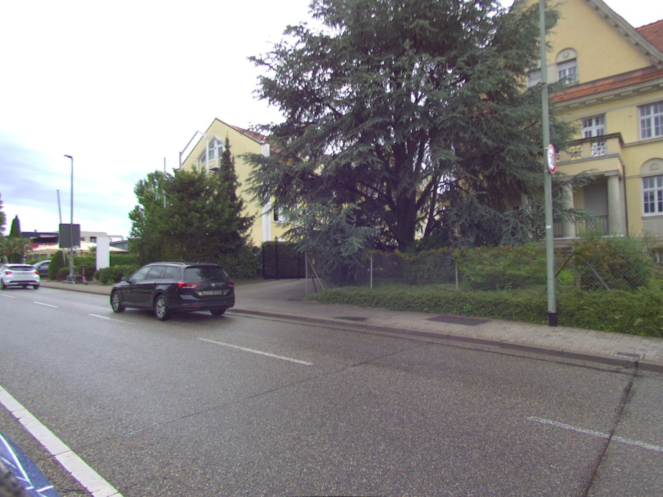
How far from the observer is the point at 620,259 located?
840 centimetres

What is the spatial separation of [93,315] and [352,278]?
28.1 feet

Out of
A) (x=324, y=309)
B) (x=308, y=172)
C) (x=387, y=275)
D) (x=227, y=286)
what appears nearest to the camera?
(x=227, y=286)

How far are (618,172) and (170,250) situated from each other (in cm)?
2023

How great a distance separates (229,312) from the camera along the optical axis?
9750 mm

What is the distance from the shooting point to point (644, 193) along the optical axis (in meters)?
18.7

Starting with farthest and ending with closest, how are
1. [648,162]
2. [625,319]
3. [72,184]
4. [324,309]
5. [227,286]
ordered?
1. [72,184]
2. [648,162]
3. [324,309]
4. [227,286]
5. [625,319]

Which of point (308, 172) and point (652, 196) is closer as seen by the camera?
point (308, 172)

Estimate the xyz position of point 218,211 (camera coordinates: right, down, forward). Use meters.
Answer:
(-5.66, -1.83, 20.76)

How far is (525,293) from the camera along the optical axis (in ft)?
32.7

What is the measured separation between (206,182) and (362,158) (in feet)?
37.5

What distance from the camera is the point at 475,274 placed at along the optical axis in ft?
36.4

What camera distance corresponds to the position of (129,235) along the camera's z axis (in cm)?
4653

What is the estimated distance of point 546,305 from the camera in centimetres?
872

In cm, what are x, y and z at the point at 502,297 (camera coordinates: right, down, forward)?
(391, 108, 942)

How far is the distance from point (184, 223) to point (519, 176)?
14.5m

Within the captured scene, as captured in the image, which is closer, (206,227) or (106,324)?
(106,324)

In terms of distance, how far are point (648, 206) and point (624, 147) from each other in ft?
9.42

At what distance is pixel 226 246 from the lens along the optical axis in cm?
2147

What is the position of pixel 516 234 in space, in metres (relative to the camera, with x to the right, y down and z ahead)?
(6.16, -0.45, 13.64)

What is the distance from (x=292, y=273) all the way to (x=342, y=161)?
44.3ft

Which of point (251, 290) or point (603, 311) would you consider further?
point (251, 290)

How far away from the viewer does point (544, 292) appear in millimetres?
8941
